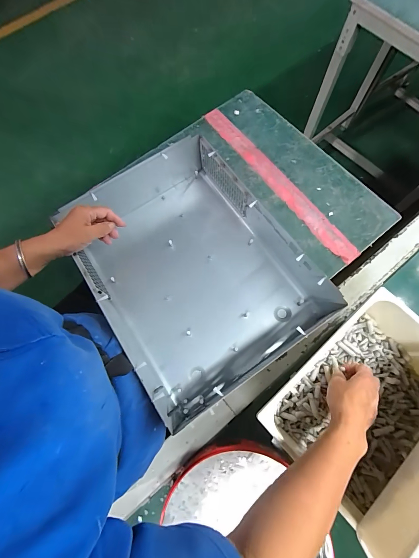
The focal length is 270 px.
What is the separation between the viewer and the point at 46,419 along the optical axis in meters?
0.196

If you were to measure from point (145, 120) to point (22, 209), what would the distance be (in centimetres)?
86.4

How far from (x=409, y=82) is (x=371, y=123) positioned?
243 mm

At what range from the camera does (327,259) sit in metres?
0.556

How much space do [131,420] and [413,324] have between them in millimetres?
450

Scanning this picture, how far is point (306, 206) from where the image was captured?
1.941 ft

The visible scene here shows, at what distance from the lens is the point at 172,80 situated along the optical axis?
2060 millimetres

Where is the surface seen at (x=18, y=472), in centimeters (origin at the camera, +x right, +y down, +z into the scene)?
(-11.6, 11.8, 16.4)

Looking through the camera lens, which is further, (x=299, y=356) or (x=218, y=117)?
(x=218, y=117)

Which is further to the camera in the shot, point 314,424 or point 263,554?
point 314,424

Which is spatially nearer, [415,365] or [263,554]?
[263,554]

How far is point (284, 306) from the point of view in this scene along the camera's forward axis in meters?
0.529

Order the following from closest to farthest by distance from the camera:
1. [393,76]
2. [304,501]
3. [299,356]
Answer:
[304,501]
[299,356]
[393,76]

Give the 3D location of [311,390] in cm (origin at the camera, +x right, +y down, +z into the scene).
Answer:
(16.4, 18.0, 43.7)

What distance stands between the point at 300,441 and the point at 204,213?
460mm

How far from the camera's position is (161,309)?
540 millimetres

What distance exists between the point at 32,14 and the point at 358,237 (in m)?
2.374

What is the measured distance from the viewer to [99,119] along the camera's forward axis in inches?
69.94

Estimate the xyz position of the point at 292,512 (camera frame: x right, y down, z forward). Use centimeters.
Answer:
(8.2, 23.1, 26.7)

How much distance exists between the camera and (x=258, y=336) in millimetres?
515

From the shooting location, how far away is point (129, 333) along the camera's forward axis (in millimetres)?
522

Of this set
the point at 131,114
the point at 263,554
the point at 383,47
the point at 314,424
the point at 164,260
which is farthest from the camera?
the point at 131,114

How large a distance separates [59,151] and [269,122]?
1.500 metres
